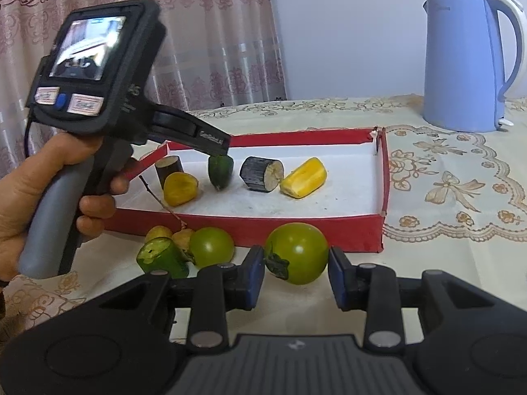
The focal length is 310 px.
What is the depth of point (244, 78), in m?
1.373
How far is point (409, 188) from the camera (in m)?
0.307
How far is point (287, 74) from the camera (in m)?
1.465
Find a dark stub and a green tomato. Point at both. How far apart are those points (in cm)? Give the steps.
Dark stub: at (261, 174), depth ≈ 31.9 cm
Green tomato: at (297, 258), depth ≈ 13.3 cm
Difference in the image plane ≈ 5.4 cm
Depth difference = 31.9 − 13.3 = 18.6 cm
Distance = √(difference in the image plane² + depth difference²) = √(5.4² + 18.6²) = 19.4 cm
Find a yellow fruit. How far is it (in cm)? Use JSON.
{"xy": [181, 188], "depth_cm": 32.6}
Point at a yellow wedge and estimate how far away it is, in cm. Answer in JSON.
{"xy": [305, 183], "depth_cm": 31.3}
